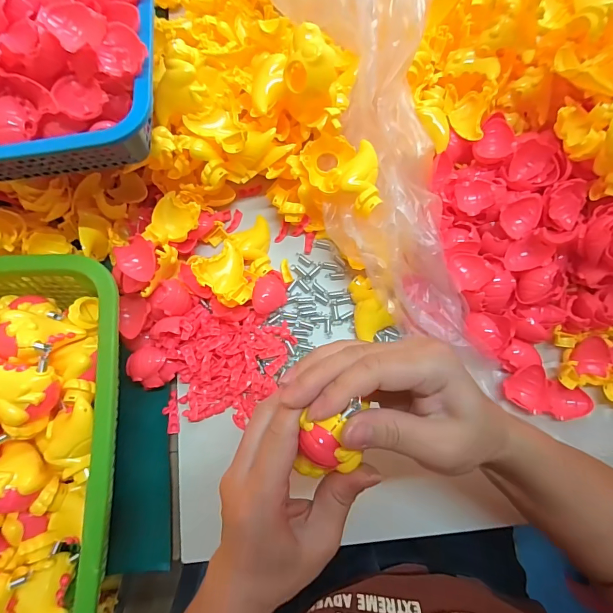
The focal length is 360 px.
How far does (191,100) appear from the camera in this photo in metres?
0.370

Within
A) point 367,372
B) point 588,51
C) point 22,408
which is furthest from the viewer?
point 588,51

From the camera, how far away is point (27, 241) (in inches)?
15.31

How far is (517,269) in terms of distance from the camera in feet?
1.230

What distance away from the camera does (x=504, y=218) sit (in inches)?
14.67

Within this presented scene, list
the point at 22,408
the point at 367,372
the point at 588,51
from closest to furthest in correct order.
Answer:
the point at 367,372 → the point at 22,408 → the point at 588,51

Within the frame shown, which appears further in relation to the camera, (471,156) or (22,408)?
(471,156)

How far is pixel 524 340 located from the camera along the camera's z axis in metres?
0.376

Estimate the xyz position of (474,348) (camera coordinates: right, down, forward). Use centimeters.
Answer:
(17.2, 4.3, 37.1)

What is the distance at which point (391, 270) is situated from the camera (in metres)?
0.351

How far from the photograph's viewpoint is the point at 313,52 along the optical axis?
1.040ft

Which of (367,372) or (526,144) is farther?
(526,144)

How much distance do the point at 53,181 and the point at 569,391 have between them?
0.583 metres

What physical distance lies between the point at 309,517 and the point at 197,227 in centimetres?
30.4

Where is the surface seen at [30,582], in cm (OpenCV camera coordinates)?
(-24.1, 24.0, 31.7)

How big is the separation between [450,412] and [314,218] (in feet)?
0.937

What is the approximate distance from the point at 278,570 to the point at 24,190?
41.7 cm

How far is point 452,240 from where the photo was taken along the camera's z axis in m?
0.388

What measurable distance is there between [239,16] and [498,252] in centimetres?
43.3

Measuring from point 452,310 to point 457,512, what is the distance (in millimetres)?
219

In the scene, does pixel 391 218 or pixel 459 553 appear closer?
pixel 391 218

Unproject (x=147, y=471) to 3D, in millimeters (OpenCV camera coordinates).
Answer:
(-165, 171, 376)

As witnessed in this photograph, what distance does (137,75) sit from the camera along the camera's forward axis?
0.292 meters
